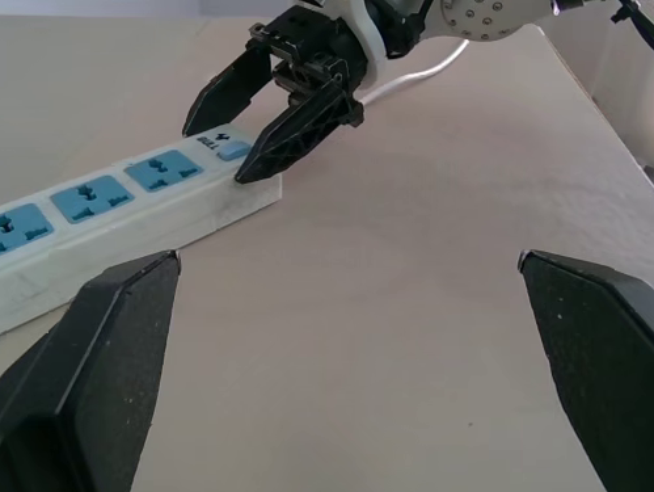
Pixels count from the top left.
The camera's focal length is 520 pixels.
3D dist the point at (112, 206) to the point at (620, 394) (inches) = 9.5
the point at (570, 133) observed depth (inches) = 15.8
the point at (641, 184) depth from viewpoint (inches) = 13.4
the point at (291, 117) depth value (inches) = 11.0
